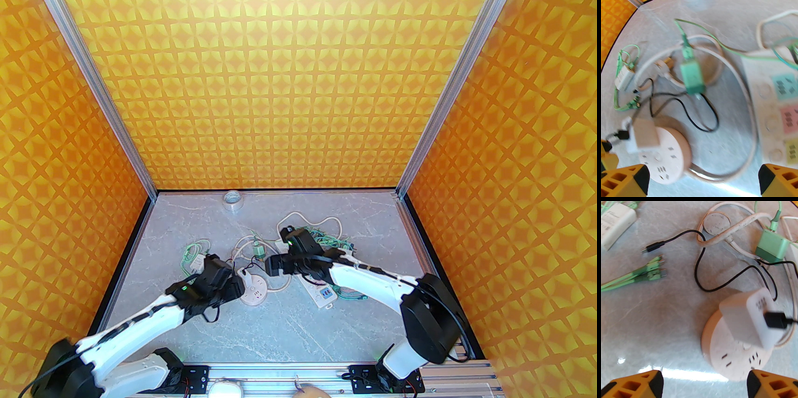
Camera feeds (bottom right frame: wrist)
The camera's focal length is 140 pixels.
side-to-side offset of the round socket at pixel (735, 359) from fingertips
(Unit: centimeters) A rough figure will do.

5 centimeters to the right, roughly.

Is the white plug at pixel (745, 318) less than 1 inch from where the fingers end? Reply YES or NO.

NO

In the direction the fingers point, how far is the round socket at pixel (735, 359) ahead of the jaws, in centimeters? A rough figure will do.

The round socket at pixel (735, 359) is 4 centimeters ahead.

